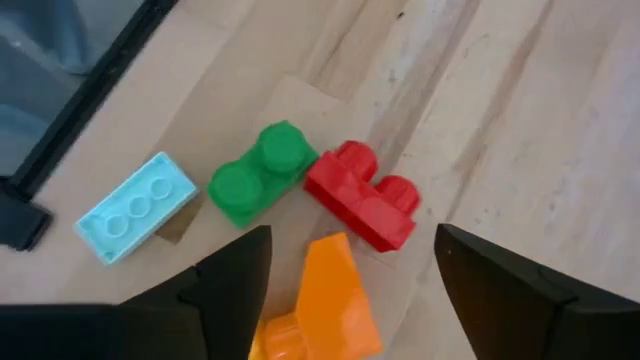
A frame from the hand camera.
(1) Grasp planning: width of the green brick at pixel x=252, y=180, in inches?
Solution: about 1.2in
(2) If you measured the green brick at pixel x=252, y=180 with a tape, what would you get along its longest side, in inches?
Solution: about 2.2in
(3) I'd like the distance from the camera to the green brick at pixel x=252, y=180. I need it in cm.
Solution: about 16.4cm
